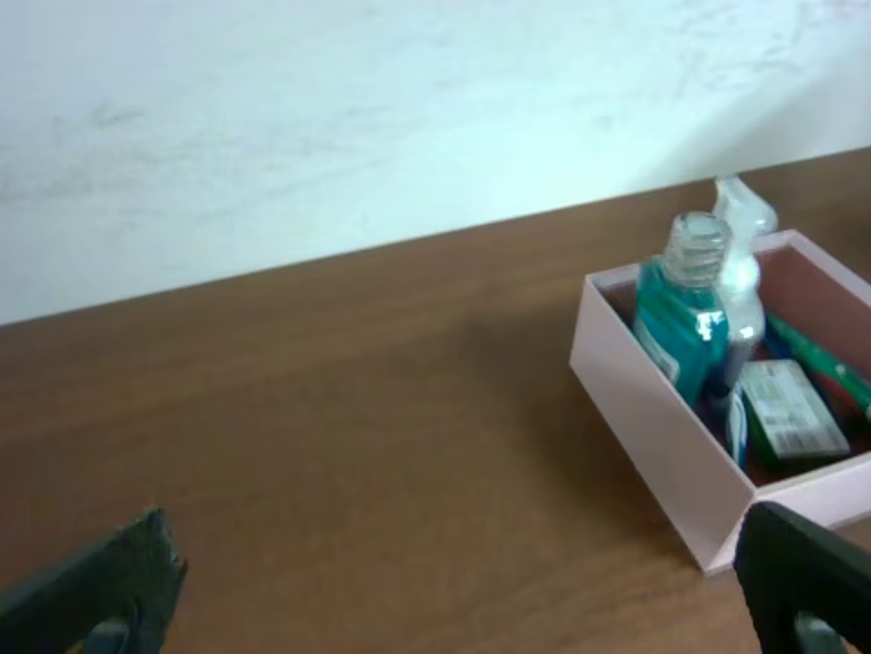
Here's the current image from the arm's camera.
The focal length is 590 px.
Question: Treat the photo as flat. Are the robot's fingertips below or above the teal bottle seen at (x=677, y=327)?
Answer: Below

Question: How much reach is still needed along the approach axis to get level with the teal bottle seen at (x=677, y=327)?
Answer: Approx. 0.249 m

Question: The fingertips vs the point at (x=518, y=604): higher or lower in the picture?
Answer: Higher

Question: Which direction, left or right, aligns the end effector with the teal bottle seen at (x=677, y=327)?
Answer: Right

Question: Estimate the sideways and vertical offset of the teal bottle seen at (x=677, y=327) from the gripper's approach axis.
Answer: 0.128 m to the right; 0.083 m down

